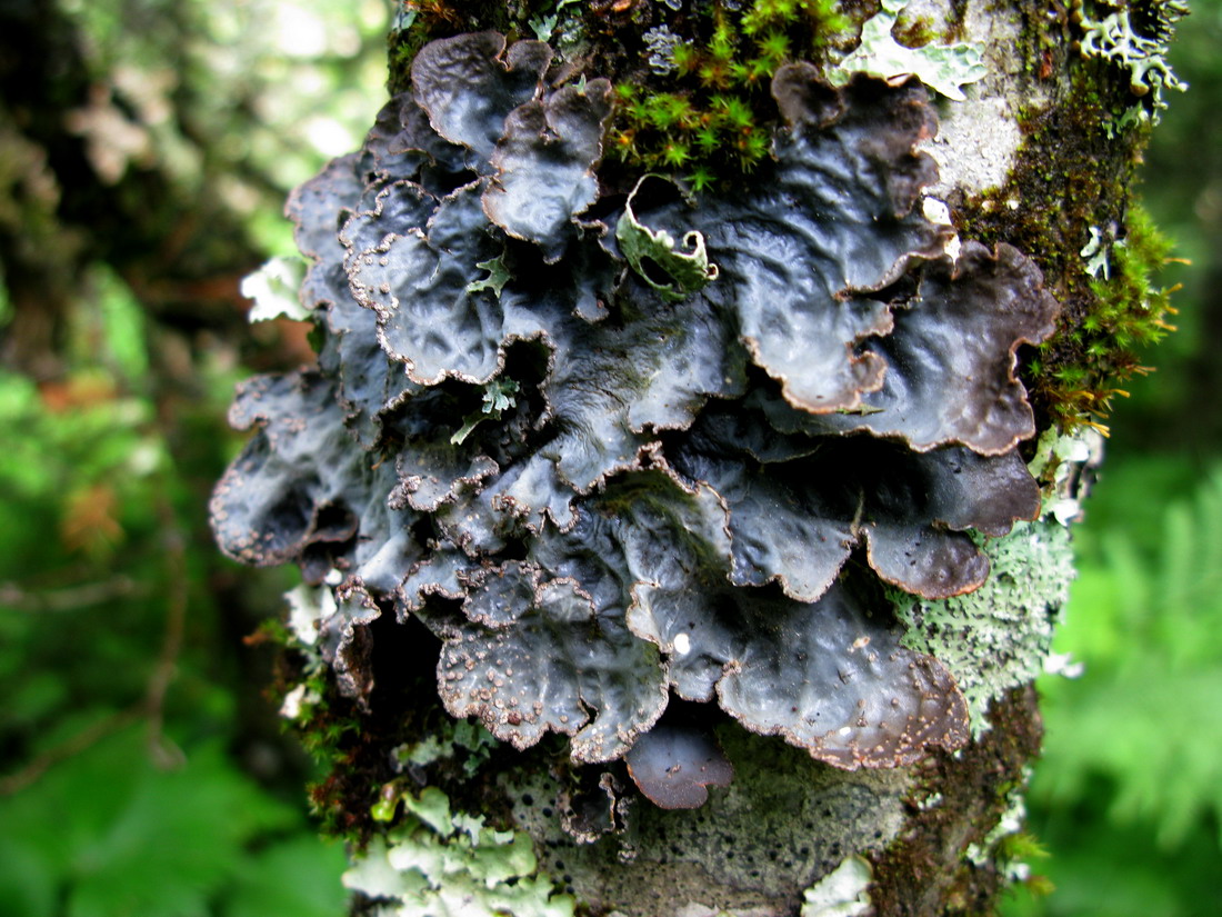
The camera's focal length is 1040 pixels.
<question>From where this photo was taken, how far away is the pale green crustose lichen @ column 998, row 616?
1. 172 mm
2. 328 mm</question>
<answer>1</answer>
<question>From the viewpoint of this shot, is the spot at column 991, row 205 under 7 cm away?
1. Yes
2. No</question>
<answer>2</answer>
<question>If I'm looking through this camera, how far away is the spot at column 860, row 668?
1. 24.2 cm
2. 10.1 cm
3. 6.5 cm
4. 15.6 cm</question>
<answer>4</answer>
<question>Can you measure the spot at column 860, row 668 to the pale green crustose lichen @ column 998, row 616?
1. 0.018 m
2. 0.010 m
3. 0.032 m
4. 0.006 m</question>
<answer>3</answer>
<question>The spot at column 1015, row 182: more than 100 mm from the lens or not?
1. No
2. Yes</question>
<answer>2</answer>
